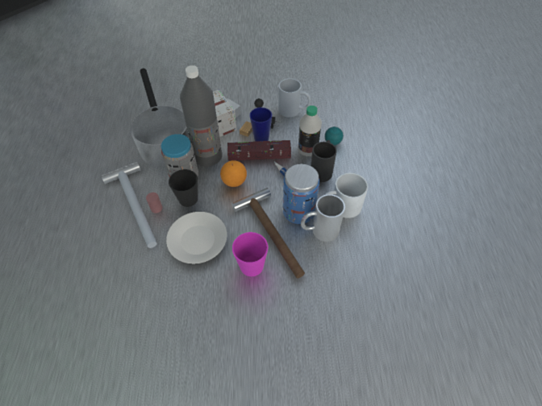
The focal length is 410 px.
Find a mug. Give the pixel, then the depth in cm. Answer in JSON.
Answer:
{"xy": [324, 223], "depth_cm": 99.4}

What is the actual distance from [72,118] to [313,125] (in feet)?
2.69

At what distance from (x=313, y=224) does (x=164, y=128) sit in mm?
595

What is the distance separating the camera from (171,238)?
3.428 feet

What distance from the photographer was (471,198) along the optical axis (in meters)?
1.14

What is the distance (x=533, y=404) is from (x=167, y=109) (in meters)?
1.17

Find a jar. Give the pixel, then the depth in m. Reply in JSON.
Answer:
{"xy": [178, 154], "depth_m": 1.063}

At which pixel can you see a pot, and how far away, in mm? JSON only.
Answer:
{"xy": [156, 126], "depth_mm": 1284}

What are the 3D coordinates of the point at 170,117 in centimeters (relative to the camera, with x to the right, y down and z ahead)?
(-31.8, -27.1, 126.7)

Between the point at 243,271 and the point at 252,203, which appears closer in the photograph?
the point at 243,271

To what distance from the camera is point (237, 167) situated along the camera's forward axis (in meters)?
1.12

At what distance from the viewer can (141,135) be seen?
4.119 feet

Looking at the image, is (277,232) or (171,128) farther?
(171,128)

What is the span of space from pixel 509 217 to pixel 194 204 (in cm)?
84.3

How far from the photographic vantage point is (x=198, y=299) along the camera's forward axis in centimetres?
96.4

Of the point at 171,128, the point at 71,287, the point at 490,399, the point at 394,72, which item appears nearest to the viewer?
the point at 490,399

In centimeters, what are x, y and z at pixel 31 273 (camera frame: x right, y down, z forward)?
(-60.9, 17.9, 100.4)

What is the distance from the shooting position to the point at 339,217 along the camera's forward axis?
982 millimetres

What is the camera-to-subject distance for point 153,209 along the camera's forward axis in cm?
109.7

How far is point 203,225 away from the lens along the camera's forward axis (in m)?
1.08
